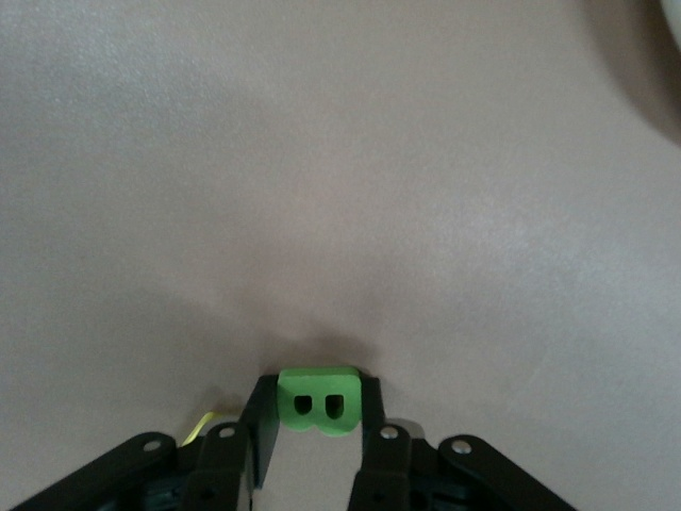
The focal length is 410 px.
Length of the straight line joining point [381, 112] and point [244, 425]?
(A) 2.7 cm (B) 11.0 cm (C) 5.4 cm
B
Q: distance between point [92, 416] and point [627, 174]?
(A) 21.7 cm (B) 7.8 cm (C) 13.0 cm (D) 4.6 cm
A
What's the range from the camera to point [381, 112]?
(A) 14.0 cm (B) 7.8 cm
A
From point [392, 269], how far is point [115, 209]?
(A) 21.5 cm (B) 4.5 cm (C) 9.9 cm
C
Determine whether point [627, 174] is positioned farther from the camera than point [244, 425].
(A) Yes (B) No
A
Is point [392, 269] less than 30 cm from the camera?
(A) Yes (B) No
A
